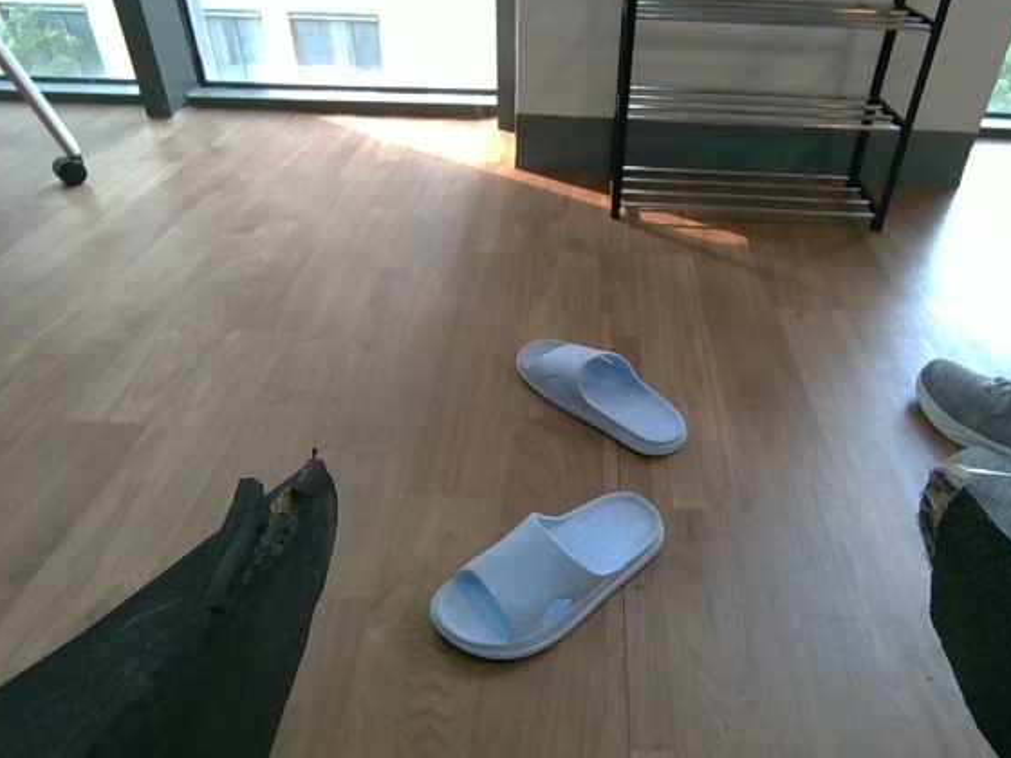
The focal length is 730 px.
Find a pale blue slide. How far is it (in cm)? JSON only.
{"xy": [519, 596], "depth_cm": 61.5}
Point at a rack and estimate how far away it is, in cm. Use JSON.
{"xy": [869, 121], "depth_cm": 140.9}
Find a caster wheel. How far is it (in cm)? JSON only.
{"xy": [71, 170], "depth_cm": 144.3}
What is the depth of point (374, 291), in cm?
110.2
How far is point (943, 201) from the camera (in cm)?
147.4
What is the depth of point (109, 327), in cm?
100.7
